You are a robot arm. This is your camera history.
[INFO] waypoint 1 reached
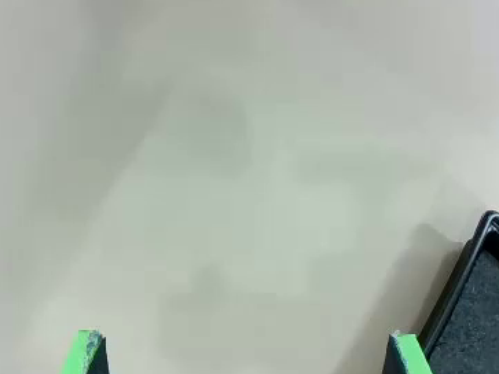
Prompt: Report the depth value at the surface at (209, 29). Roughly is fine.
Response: 274 millimetres

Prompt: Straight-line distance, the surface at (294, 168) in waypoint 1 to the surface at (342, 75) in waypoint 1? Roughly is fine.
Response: 66 millimetres

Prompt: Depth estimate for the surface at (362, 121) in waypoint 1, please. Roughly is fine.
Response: 284 millimetres

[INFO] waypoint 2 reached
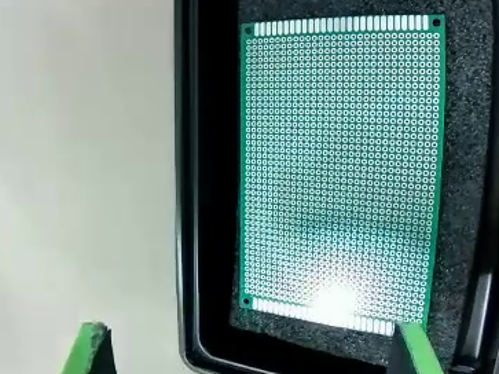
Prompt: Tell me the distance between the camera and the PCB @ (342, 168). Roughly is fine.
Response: 186 millimetres

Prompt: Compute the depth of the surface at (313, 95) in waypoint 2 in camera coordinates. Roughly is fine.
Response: 187 millimetres

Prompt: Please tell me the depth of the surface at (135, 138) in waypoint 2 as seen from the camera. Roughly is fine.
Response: 242 millimetres

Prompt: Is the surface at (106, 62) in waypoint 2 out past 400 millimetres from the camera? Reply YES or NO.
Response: NO

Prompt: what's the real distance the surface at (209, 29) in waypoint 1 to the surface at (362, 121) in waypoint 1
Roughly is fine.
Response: 103 millimetres

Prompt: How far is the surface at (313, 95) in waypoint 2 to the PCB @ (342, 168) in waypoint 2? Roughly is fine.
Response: 30 millimetres

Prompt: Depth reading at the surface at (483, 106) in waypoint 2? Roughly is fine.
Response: 161 millimetres

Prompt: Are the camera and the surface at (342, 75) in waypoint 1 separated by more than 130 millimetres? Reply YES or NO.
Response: YES

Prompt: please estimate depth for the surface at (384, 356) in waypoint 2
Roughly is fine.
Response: 188 millimetres

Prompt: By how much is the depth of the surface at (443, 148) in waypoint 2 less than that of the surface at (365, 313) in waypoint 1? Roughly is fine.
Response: 96 millimetres

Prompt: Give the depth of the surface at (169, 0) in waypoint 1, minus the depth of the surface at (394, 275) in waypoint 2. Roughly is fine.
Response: 89 millimetres

